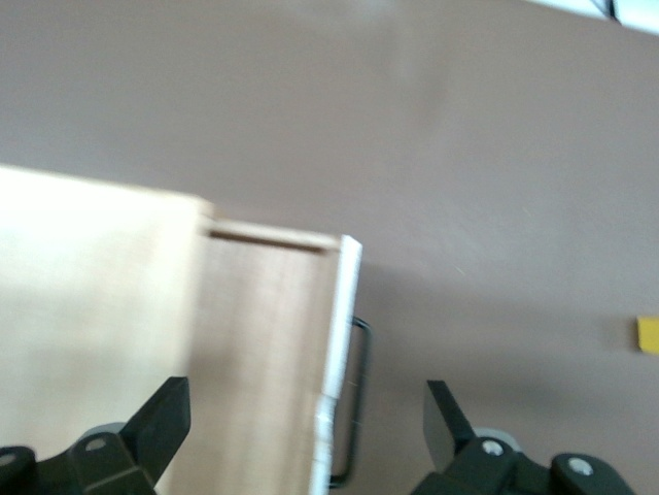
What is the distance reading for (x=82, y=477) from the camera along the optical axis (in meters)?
0.095

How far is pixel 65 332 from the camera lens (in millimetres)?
292

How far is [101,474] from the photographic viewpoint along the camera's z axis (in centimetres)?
9.6

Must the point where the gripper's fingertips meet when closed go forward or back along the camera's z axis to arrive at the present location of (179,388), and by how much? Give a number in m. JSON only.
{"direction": "back", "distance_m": 0.018}

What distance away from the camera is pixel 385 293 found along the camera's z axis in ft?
1.799

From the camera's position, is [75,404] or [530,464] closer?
[530,464]

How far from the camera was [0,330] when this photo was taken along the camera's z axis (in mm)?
286

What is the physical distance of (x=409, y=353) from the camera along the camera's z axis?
0.550 m

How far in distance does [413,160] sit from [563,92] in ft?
0.865

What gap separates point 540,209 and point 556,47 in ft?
0.816

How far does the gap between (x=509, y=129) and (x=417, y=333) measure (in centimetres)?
32.7

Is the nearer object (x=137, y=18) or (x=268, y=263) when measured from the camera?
(x=268, y=263)

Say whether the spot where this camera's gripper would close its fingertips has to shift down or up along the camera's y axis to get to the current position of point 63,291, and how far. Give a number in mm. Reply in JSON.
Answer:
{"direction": "up", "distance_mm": 33}

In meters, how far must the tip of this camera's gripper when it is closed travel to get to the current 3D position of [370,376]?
0.397

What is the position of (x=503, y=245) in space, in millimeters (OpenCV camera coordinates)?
(246, -9, 575)

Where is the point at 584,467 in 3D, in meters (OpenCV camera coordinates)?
(0.061, 0.052, 0.095)

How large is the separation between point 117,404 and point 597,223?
0.657 meters

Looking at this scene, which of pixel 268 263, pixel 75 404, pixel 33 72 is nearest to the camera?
pixel 75 404

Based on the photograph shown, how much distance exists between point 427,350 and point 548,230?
0.253 m

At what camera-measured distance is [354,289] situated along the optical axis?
1.781 ft

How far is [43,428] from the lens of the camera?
0.289m

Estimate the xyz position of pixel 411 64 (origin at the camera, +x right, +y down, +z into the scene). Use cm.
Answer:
(11.2, -26.6, 56.5)

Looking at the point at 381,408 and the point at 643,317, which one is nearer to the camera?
the point at 381,408

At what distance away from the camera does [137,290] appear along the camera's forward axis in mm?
301

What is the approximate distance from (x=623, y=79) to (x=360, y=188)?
17.83 inches

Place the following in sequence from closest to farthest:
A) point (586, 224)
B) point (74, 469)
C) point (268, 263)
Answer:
point (74, 469), point (268, 263), point (586, 224)

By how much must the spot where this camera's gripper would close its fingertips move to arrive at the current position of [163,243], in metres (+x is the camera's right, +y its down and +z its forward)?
(-0.119, -0.068, 0.140)
